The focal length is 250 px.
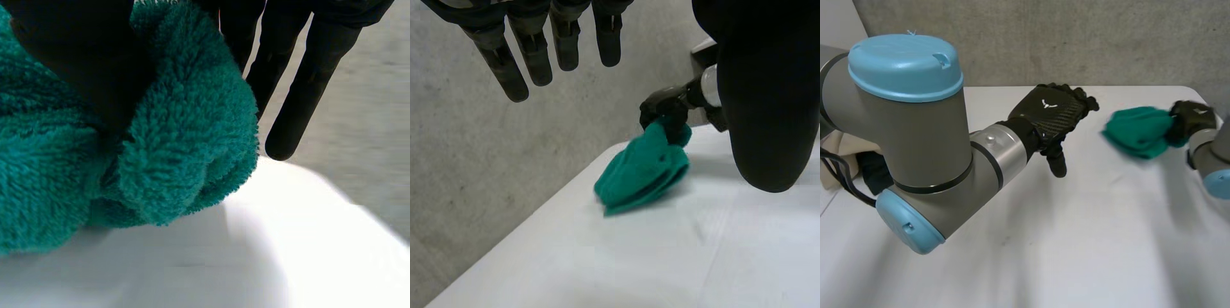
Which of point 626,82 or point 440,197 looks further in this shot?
point 626,82

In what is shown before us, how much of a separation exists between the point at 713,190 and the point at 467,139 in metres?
0.577

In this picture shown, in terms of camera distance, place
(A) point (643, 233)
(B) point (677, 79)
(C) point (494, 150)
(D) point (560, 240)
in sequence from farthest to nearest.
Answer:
(B) point (677, 79) → (C) point (494, 150) → (D) point (560, 240) → (A) point (643, 233)

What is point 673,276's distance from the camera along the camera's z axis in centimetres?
31.7

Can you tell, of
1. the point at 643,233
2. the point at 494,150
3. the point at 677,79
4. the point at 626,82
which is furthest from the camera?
the point at 677,79

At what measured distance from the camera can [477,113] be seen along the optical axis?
0.642m

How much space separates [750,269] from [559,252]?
12.85 inches

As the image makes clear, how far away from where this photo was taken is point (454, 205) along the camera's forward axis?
587 mm

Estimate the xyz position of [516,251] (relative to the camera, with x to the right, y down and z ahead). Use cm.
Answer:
(-22.0, 21.3, 55.6)

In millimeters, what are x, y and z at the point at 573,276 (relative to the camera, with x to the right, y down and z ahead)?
(-67, 191, 396)

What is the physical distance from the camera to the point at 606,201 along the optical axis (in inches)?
20.61

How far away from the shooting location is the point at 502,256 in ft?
1.855

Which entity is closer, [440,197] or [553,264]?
[553,264]

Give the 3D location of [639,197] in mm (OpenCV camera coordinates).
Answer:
(47, 82, 501)

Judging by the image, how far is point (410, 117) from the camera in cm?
54.3

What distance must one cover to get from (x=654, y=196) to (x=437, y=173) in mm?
489

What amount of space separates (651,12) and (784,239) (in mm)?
1318

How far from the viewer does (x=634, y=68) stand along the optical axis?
3.771 feet

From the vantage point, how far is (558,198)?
73.4 centimetres

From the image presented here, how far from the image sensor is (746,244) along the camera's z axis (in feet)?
1.021

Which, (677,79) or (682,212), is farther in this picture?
(677,79)

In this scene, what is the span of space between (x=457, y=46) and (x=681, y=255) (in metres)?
0.697

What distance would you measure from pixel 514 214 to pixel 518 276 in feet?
0.826
